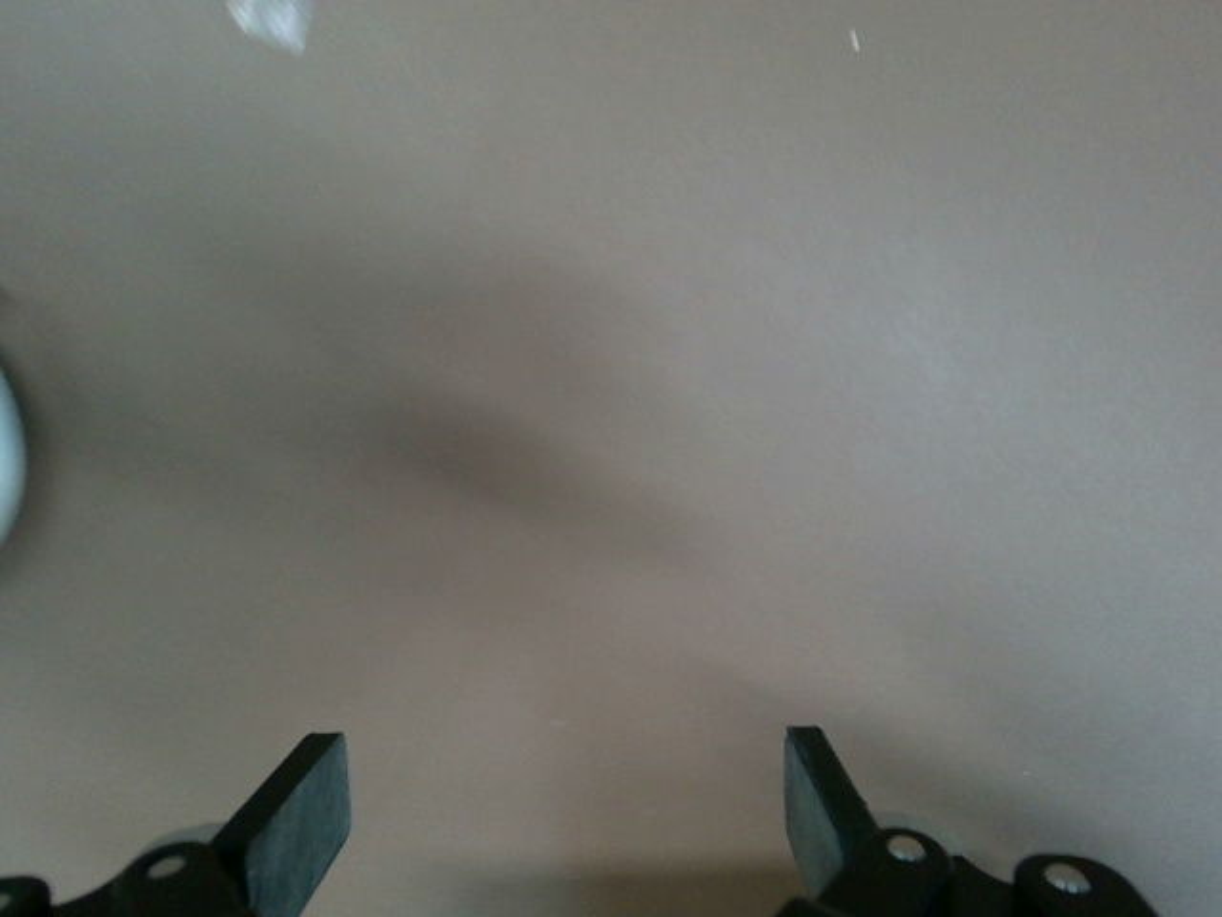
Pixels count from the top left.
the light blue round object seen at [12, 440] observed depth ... 0.308 m
